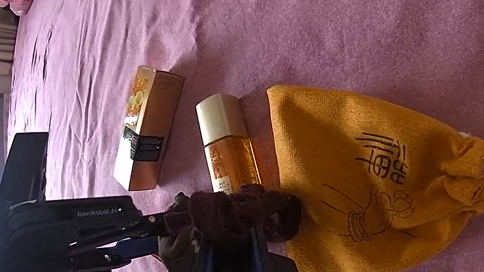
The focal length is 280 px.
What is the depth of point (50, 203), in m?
0.133
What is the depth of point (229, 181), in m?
0.198
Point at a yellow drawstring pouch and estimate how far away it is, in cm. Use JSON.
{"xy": [388, 184], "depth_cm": 12.3}
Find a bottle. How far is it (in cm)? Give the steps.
Location: (228, 147)
Edges: (204, 148), (248, 137)
Size in pixels = √((248 − 204)² + (148 − 137)²) = 45 px
Real size ≈ 3.4 cm
Distance = focal length × real size / size in pixels = 280 × 3.4 / 45 = 21.2 cm
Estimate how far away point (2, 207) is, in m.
0.124
